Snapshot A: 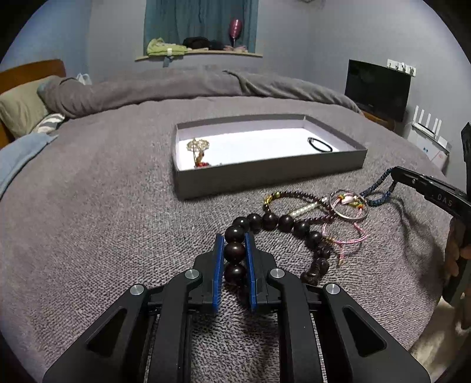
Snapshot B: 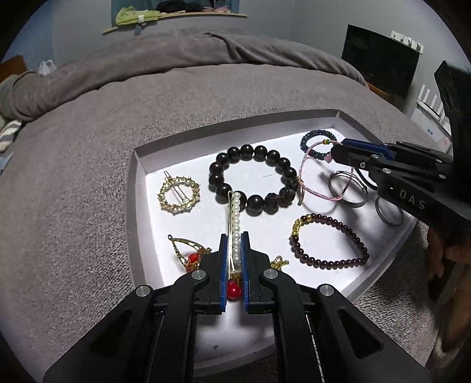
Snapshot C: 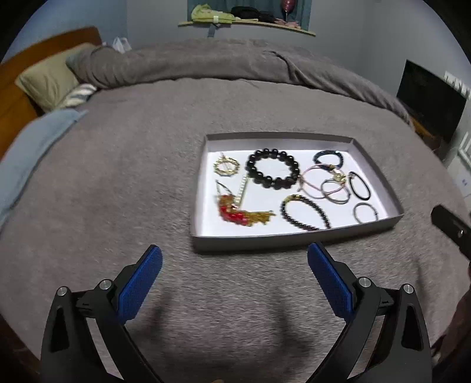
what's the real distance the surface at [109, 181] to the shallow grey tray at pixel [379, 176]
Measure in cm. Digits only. 46.3
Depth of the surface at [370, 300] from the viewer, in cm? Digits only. 5.0
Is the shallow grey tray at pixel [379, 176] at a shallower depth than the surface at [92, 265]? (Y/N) N
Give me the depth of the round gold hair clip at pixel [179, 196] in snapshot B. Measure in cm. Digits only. 16.0
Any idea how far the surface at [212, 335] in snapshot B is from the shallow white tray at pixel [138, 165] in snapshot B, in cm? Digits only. 16.2
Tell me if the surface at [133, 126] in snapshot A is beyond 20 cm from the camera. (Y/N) Y
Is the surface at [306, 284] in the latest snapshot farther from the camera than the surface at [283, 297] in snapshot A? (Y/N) Y
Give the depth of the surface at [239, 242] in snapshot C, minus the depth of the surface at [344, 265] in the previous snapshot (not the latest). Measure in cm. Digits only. 5.3
